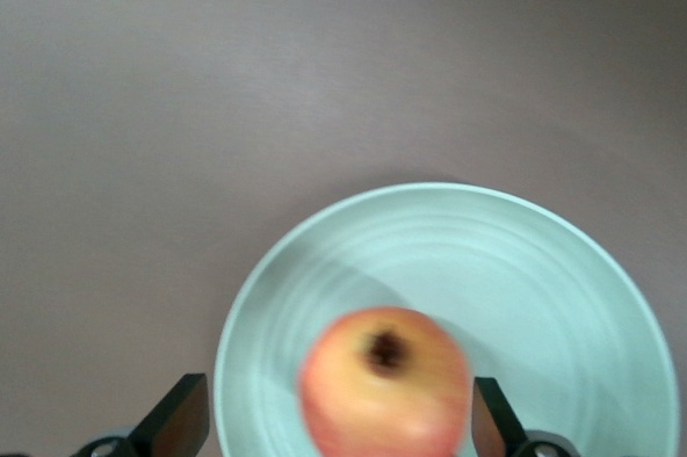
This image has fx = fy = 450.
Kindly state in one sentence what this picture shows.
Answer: The picture shows a red and yellow fruit on a pale green plate, with the two dark fingers of a gripper on either side of the fruit.
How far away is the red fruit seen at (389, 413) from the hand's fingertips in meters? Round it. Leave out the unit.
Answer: 0.03
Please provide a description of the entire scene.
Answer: A round, reddish-yellow fruit with a dark spot on top rests on a pale green plate with faint concentric rings. The plate sits on a plain grey-brown surface. Two dark gripper fingers are visible at the lower edge of the image, one on either side of the fruit.
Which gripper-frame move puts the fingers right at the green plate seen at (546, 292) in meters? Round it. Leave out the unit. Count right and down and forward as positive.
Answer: (0.10, -0.02, 0.07)
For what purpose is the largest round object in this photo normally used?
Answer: Serving or holding food.
